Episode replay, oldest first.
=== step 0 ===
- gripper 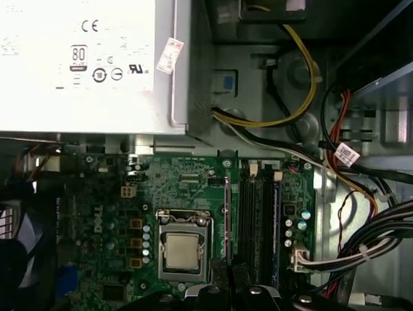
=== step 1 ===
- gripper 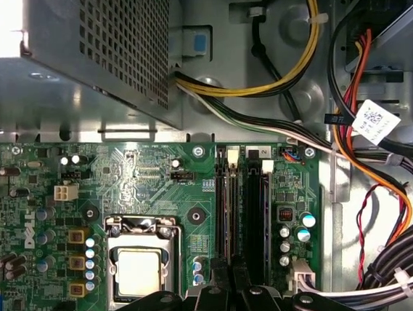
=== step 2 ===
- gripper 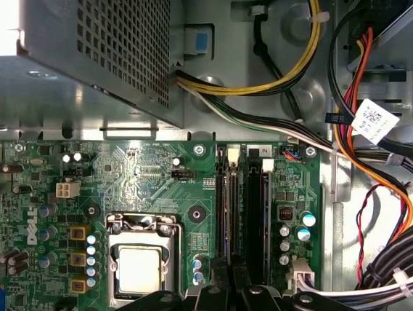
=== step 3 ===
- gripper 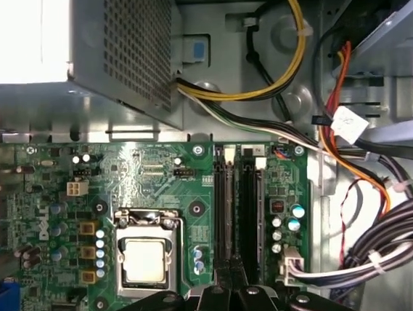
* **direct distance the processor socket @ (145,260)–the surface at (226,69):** 0.154 metres
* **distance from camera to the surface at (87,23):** 0.082 metres
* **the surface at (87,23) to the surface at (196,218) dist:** 0.157 metres
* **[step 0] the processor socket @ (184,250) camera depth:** 0.263 metres
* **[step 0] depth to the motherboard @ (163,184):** 0.272 metres
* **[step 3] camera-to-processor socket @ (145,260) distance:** 0.210 metres
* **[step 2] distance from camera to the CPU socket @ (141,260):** 0.192 metres
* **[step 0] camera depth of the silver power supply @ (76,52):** 0.132 metres
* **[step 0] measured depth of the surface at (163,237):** 0.267 metres
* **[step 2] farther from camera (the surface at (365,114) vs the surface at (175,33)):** the surface at (175,33)
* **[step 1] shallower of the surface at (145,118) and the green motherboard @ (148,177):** the surface at (145,118)
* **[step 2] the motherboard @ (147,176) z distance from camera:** 0.198 metres
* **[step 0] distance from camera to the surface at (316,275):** 0.241 metres
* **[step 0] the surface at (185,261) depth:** 0.263 metres
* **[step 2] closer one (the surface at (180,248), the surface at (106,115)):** the surface at (106,115)
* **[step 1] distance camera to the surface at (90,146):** 0.203 metres
